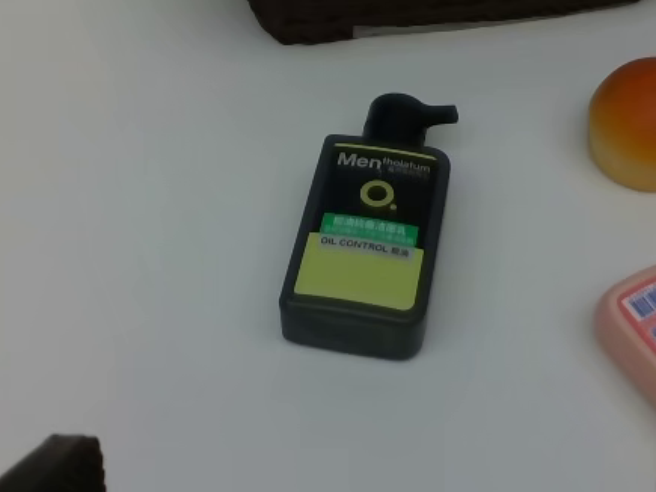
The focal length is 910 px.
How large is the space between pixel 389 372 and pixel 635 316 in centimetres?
11.0

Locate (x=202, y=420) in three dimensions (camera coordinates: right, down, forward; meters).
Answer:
(-0.054, 0.076, 0.401)

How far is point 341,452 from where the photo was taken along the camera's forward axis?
0.391m

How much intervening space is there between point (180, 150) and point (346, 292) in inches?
5.90

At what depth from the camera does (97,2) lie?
0.561m

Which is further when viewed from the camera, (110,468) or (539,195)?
(539,195)

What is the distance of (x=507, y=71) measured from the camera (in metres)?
0.520

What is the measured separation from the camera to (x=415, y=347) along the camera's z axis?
0.408 meters

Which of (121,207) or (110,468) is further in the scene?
(121,207)

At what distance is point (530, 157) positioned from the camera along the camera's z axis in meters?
0.483

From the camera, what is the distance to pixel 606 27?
21.16 inches

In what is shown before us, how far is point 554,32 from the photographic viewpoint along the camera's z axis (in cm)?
53.7

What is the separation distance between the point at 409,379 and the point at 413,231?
6.6 cm

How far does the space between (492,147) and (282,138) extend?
0.113m

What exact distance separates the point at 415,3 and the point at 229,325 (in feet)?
0.705

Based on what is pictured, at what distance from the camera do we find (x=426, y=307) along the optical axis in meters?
0.392

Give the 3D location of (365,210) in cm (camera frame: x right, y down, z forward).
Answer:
(1.7, -1.6, 41.9)

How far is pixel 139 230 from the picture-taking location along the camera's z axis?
461 millimetres

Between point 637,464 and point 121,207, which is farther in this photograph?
point 121,207

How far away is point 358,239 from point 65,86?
0.213 meters

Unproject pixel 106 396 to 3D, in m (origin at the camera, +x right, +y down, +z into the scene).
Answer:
(-0.097, 0.066, 0.408)
